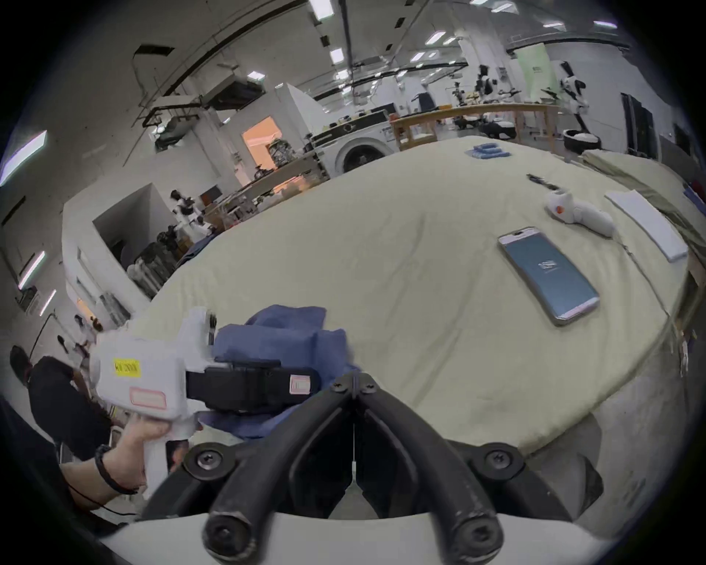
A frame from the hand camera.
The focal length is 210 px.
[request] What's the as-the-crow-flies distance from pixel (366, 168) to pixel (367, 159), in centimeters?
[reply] around 67.2 cm
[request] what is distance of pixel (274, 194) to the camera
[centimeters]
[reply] around 205.9 cm
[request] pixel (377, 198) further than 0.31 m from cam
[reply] yes
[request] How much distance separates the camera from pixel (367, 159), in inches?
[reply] around 56.2 in
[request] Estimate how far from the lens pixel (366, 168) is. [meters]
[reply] around 0.898 m
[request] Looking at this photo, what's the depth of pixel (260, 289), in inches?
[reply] around 16.4 in
